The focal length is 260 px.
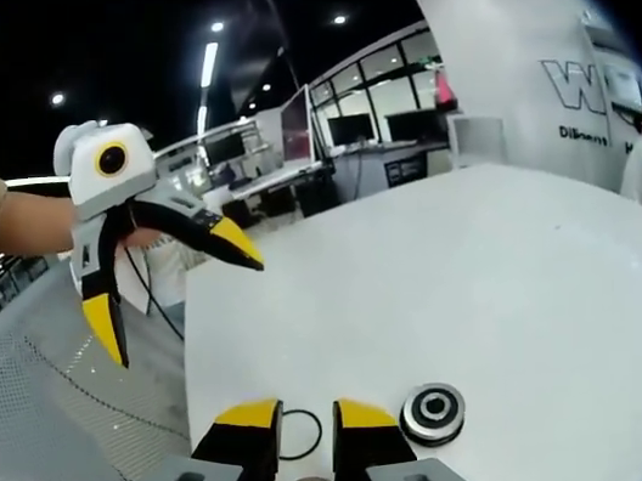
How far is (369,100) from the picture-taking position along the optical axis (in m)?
3.46

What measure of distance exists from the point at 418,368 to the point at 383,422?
0.410ft

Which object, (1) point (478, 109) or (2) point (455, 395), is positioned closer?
(2) point (455, 395)

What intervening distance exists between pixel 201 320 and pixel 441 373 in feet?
0.99

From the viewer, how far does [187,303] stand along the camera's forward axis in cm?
37.1

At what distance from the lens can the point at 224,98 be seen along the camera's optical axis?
11.759 feet

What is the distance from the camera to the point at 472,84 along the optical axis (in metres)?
1.72

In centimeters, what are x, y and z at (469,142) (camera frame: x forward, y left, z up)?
(144.9, -100.7, 69.1)

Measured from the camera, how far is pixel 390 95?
3.15 meters

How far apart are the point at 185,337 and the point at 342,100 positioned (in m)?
4.39

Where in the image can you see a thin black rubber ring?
(297, 434)

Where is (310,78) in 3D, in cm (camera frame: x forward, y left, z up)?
(372.5, 12.3, 275.9)

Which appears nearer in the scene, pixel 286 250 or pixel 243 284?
pixel 243 284

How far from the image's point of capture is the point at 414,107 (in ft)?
9.72

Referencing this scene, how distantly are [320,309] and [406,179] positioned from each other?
1941 millimetres

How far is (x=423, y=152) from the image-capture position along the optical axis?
1.95 meters

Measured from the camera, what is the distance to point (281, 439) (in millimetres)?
140

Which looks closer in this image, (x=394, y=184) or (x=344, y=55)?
(x=394, y=184)
